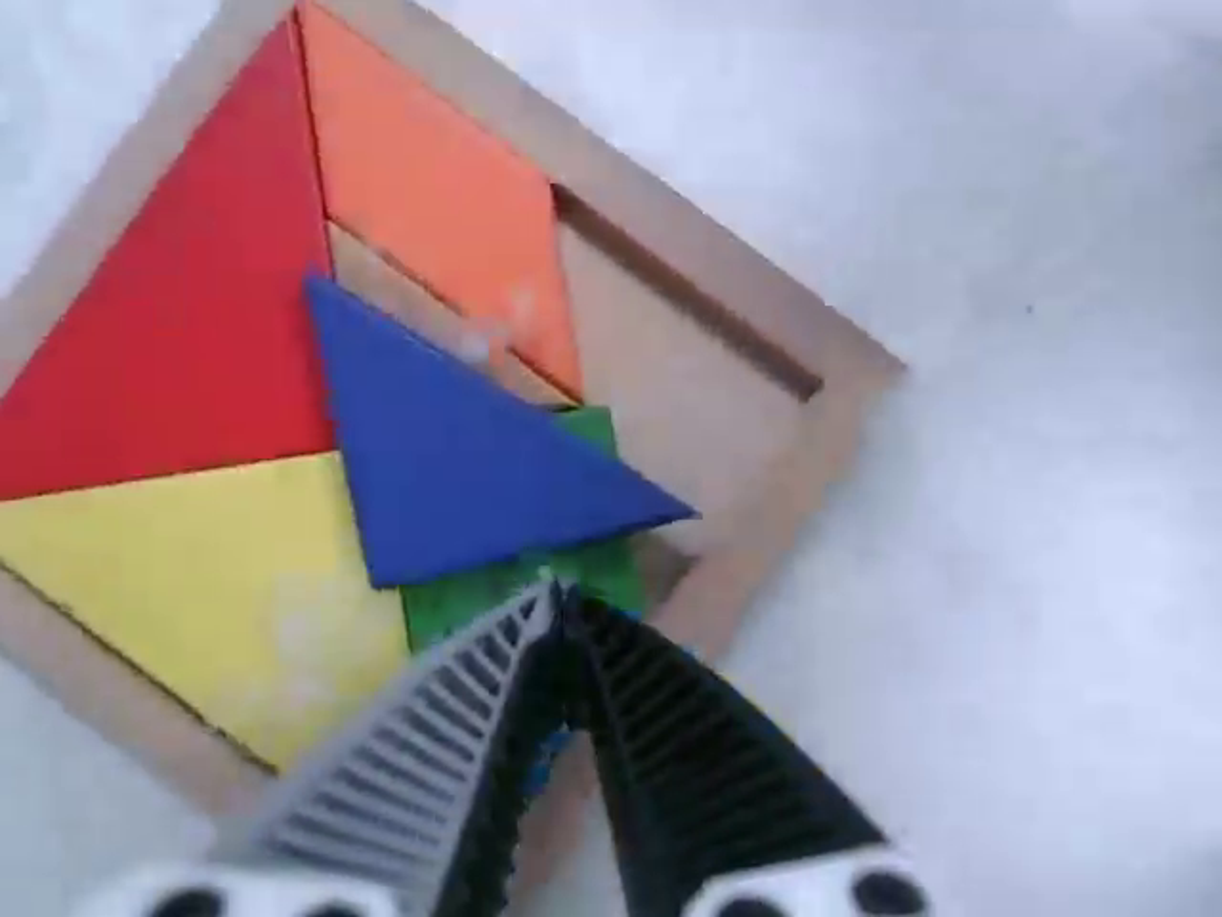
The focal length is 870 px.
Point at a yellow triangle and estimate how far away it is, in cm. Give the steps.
Location: (212, 583)
Edges: (185, 474), (225, 739)
Span in pixels = sqrt((225 - 185)^2 + (739 - 474)^2) = 268 px
Real span: about 3.9 cm
Depth = focal length * real span / span in pixels = 870 * 3.9 / 268 = 12.7 cm
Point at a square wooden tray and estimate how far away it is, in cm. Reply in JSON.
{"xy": [841, 365], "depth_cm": 12.6}
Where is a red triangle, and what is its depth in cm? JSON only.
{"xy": [182, 352], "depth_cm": 12.8}
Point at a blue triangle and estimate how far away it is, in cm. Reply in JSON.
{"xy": [468, 461], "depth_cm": 11.9}
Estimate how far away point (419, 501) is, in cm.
12.0
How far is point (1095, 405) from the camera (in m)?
0.13
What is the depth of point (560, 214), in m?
0.13
